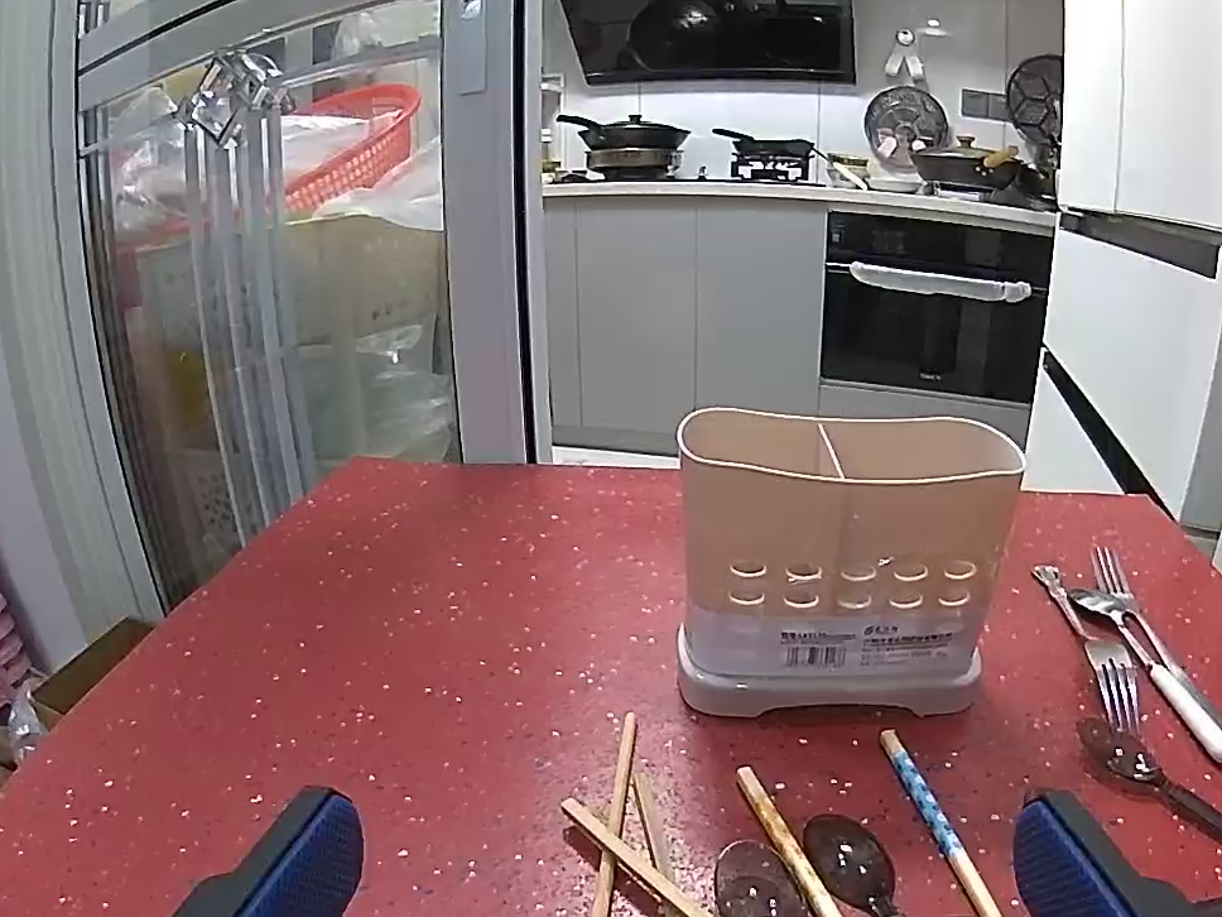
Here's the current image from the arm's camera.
Set the gripper width for the beige two-compartment utensil holder: how wide is it? (in inches) A rough figure will do. about 6 in
From this vantage point, how far off is the red speckled table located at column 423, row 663? (in inches) A rough figure will do. about 16 in
checking depth order, the blue-patterned chopstick or the white-handled spoon nearer the camera? the blue-patterned chopstick
